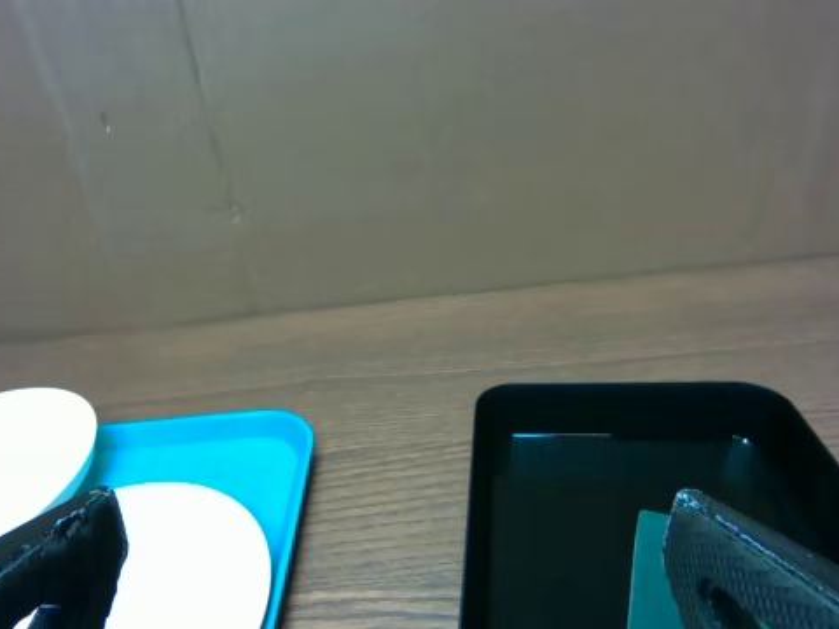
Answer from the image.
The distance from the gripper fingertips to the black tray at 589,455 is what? About 311 mm.
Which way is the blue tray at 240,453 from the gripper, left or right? Confirmed: left.
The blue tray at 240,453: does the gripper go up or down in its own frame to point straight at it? It's down.
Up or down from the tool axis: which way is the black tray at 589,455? Shift down.
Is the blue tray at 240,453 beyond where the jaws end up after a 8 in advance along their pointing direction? Yes.
